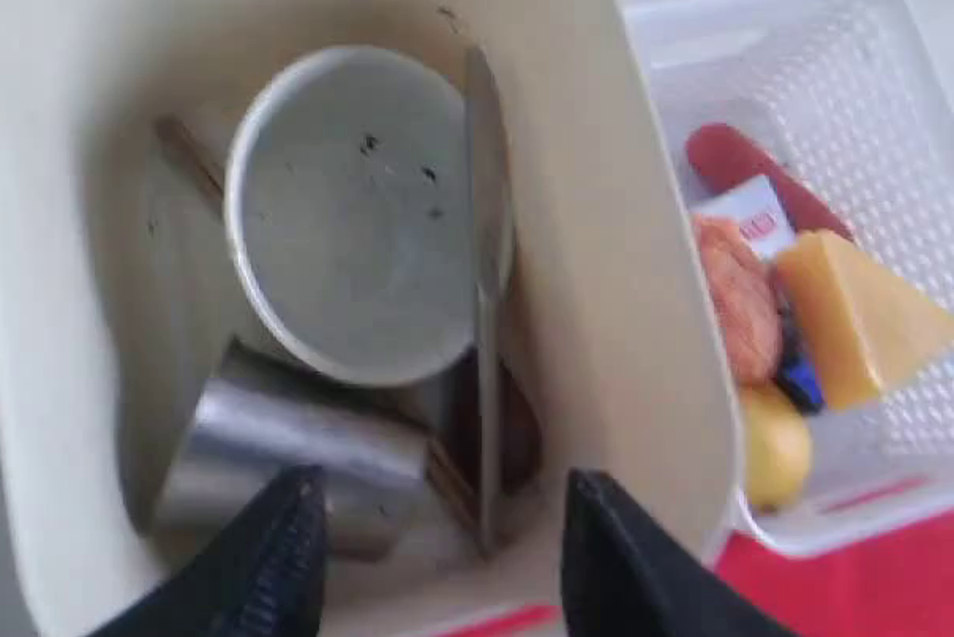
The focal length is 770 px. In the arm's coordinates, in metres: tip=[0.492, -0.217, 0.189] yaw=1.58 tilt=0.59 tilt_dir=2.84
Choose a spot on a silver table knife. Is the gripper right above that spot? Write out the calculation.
Silver table knife: pixel (485, 124)
Going straight down, the gripper lands at: (360, 495)
Gap right in the image ≈ 0.047 m
Gap up in the image ≈ 0.146 m
Image right, in the arm's axes = (cos(yaw), sin(yaw)) = (cos(1.58), sin(1.58)) = (-0.009, 1.000)
Image up, in the arm's axes = (-sin(yaw), cos(yaw)) = (-1.000, -0.009)
Move = gap right · image right + gap up · image up = 0.047 · (-0.009, 1.000) + 0.146 · (-1.000, -0.009) = (-0.146, 0.046) m
New position = tip + move = (0.492, -0.217) + (-0.146, 0.046) = (0.346, -0.171) m
Length of the move = √((-0.146)² + 0.046²) = 0.153 m
Lined up (within 0.02 m)? 0.153 ≥ 0.02, so no
